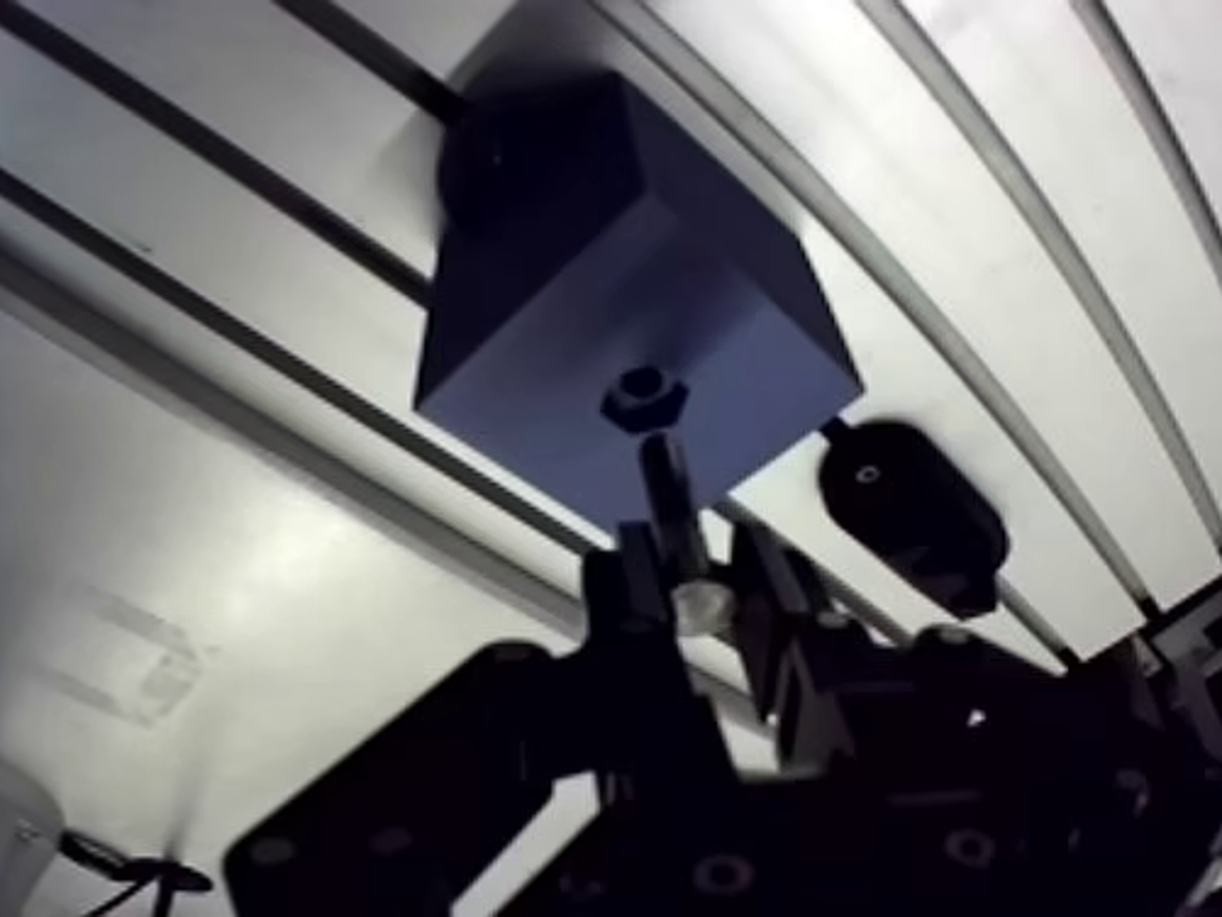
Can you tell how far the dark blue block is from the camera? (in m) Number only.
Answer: 0.184
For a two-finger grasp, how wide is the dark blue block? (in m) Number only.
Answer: 0.110
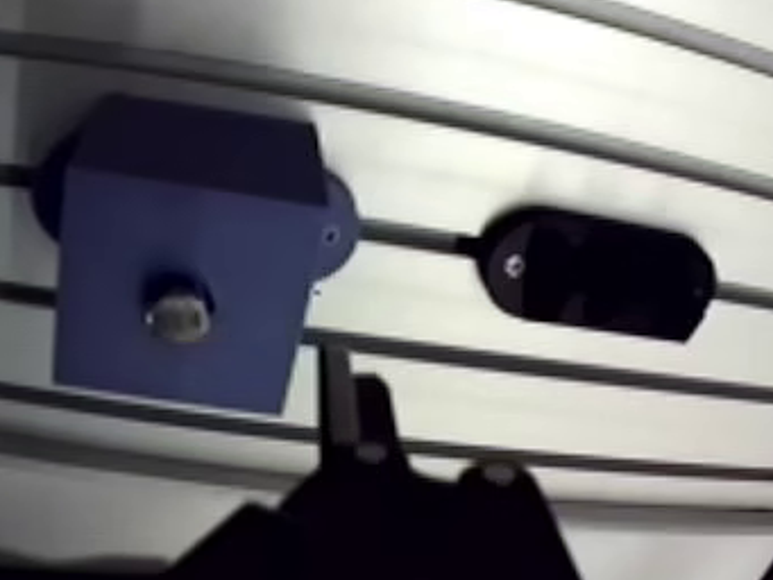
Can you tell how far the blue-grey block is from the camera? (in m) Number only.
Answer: 0.241
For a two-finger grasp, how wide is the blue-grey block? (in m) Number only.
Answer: 0.074
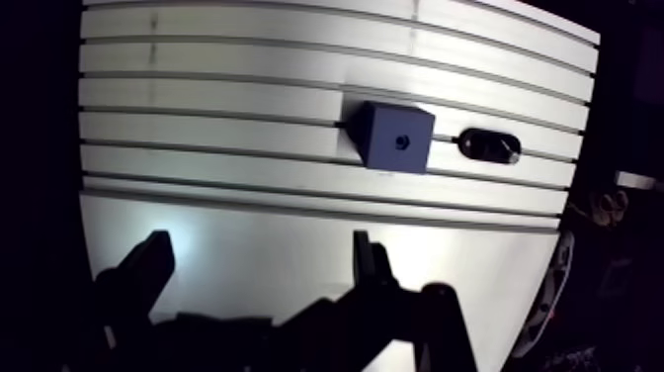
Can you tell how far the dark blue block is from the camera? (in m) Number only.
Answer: 0.432
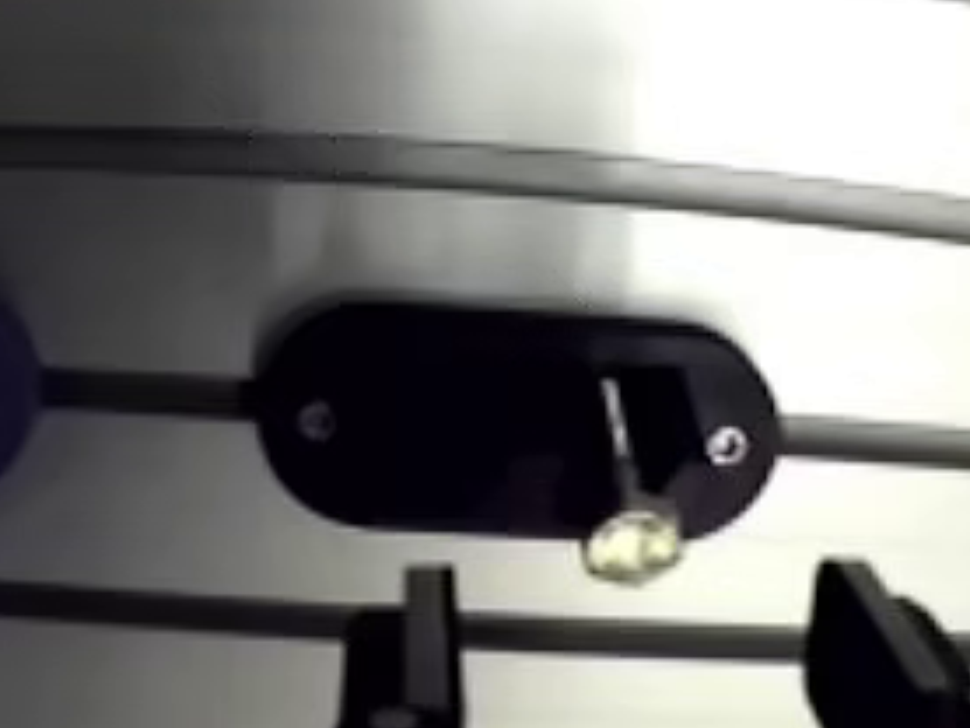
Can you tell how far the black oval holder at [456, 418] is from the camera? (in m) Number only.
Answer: 0.256
